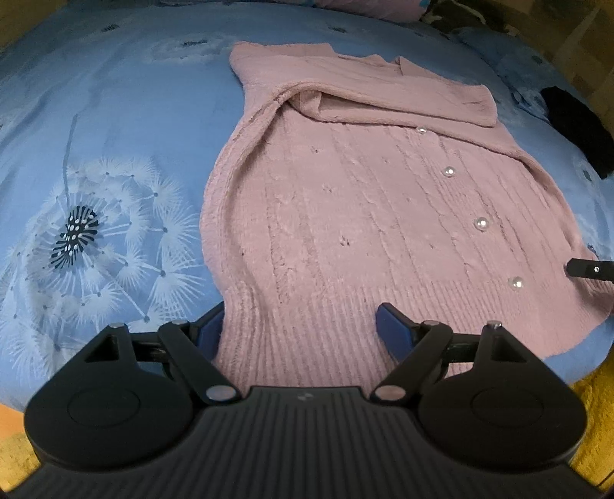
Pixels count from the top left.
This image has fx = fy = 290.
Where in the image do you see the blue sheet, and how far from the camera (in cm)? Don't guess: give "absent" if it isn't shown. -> (x=115, y=134), 24.1cm
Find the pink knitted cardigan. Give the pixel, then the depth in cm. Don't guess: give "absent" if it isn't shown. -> (x=365, y=215), 20.9cm
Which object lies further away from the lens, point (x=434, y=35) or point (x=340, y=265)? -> Point (x=434, y=35)
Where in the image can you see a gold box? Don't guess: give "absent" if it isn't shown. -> absent
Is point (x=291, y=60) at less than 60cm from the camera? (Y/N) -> Y
